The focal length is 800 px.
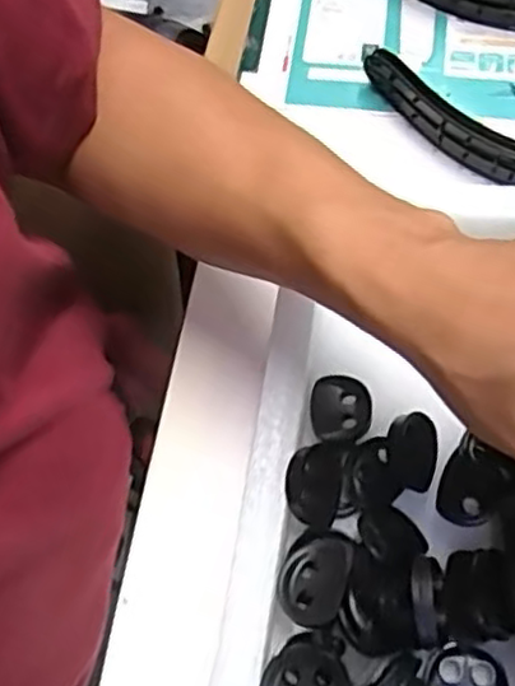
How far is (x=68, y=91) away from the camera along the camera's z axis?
359 millimetres

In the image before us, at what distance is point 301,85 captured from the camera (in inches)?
20.56

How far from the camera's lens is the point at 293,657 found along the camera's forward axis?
1.120ft

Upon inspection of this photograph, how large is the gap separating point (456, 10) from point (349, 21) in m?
0.075

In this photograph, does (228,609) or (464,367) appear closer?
(464,367)

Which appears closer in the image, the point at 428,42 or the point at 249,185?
the point at 249,185

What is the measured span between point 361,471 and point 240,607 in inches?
3.12

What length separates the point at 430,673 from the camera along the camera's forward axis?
0.347m

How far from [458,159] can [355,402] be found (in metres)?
0.174

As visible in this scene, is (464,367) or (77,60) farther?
(77,60)

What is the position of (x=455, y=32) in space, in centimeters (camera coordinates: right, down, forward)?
(13.6, -21.4, 52.1)

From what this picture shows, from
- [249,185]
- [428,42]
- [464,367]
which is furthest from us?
[428,42]

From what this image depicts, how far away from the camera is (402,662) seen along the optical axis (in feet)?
1.131

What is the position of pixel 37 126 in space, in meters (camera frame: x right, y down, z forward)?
(-0.095, -0.096, 0.355)

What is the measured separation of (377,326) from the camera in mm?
295

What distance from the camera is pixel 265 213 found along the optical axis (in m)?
0.322

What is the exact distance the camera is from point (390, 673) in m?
0.345

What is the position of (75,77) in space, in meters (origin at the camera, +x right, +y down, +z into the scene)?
(-0.081, -0.120, 0.360)

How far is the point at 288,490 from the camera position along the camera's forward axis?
1.203 feet

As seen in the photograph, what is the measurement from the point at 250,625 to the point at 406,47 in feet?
1.210

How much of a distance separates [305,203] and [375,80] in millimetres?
217

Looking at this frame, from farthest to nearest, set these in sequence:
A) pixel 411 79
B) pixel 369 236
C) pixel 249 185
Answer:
pixel 411 79 → pixel 249 185 → pixel 369 236

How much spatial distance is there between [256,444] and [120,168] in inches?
5.50
